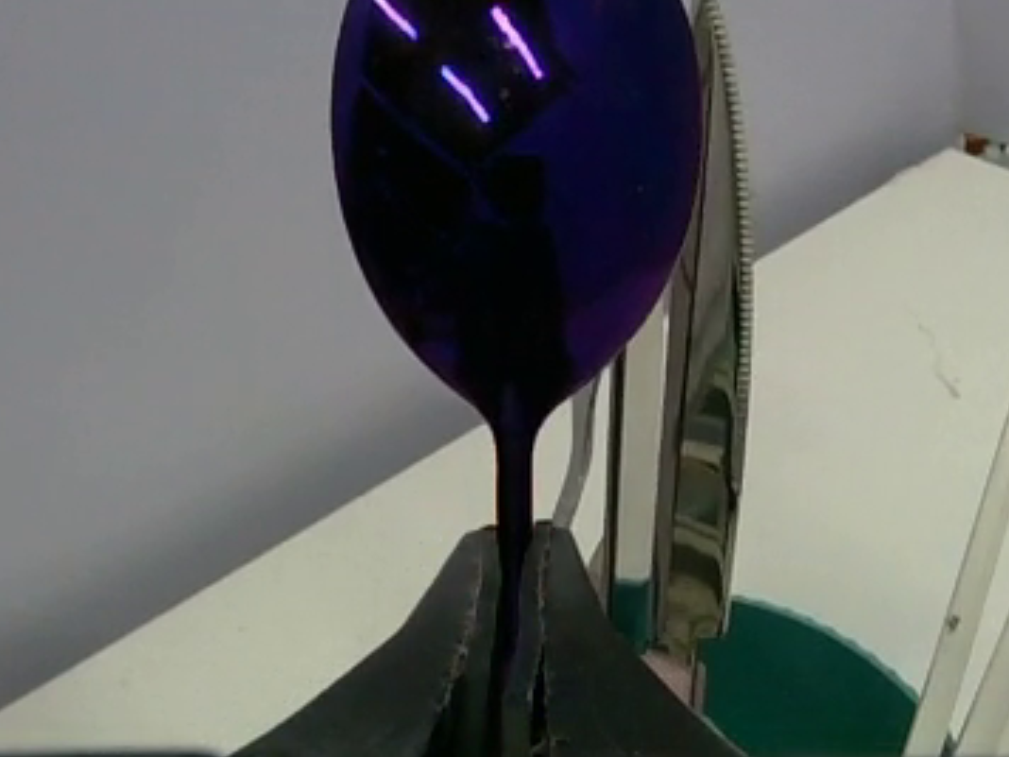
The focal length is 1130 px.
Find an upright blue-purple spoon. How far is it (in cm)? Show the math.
Position in the image: (520, 151)
Edges: (375, 292), (669, 272)
Size in the image = √((669 − 375)² + (292 − 272)²) = 295 px
Real size ≈ 3.1 cm
Distance from the camera = focal length × real size ÷ size in the image = 1130 × 3.1 ÷ 295 = 11.9 cm
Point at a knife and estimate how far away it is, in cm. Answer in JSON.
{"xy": [704, 352], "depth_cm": 18.3}
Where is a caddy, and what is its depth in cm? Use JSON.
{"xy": [797, 693], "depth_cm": 24.6}
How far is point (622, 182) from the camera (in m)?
0.115
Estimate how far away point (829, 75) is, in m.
0.524
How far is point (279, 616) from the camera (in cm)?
42.3
